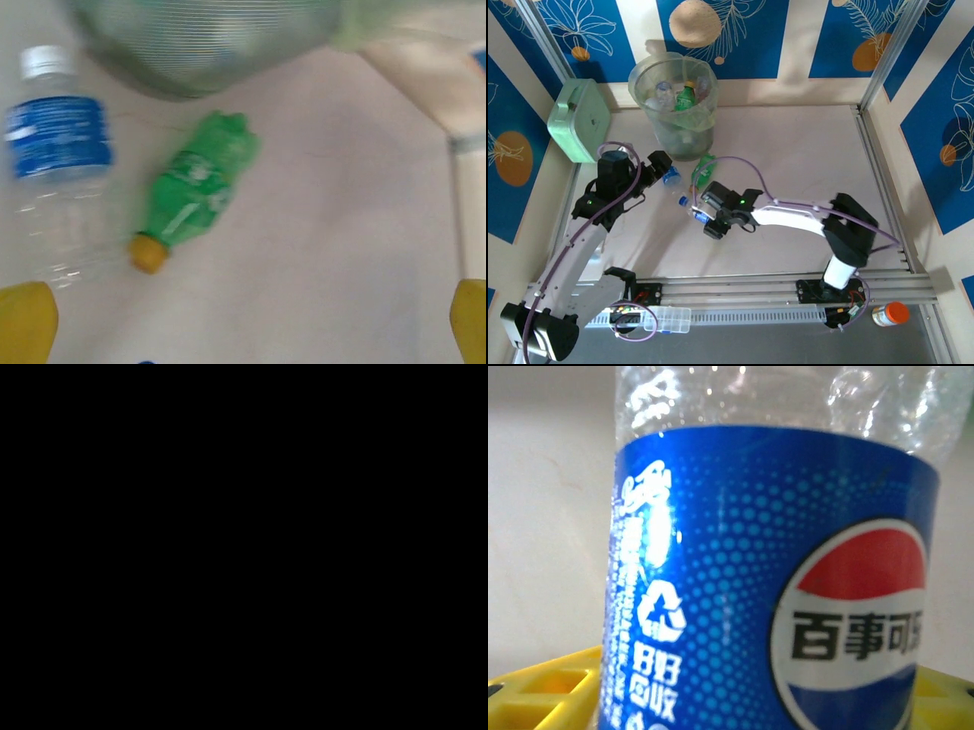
To point right at the bin seen at x=195, y=4, the image-frame shift for the gripper is up.
Measured against the claw, the bin seen at x=195, y=4 lies left.
In the photo, the green bottle seen at x=195, y=187 is found to the left of the gripper.
From the viewpoint of this photo, the green bottle seen at x=195, y=187 is 307 mm away.
